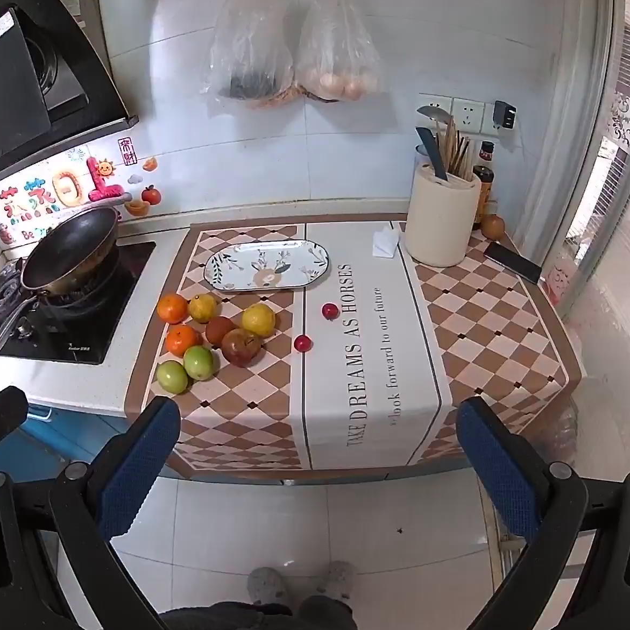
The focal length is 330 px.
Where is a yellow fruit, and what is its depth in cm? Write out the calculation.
Pixel: (259, 318)
Opposite edges: (244, 311), (275, 326)
Size in the image = √((275 - 244)² + (326 - 311)²) = 34 px
Physical size ≈ 6.3 cm
Depth = focal length · physical size / size in the image = 330 · 6.3 / 34 = 61.1 cm
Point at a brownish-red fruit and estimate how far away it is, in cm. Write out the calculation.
Pixel: (240, 345)
Opposite edges: (223, 338), (256, 355)
Size in the image = √((256 - 223)² + (355 - 338)²) = 37 px
Physical size ≈ 6.3 cm
Depth = focal length · physical size / size in the image = 330 · 6.3 / 37 = 56.2 cm
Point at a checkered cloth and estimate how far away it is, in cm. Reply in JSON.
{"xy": [234, 415], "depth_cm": 51.7}
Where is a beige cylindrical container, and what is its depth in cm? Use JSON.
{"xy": [441, 216], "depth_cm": 64.3}
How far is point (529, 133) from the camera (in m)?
0.69
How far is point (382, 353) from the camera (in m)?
0.59
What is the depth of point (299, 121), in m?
0.70
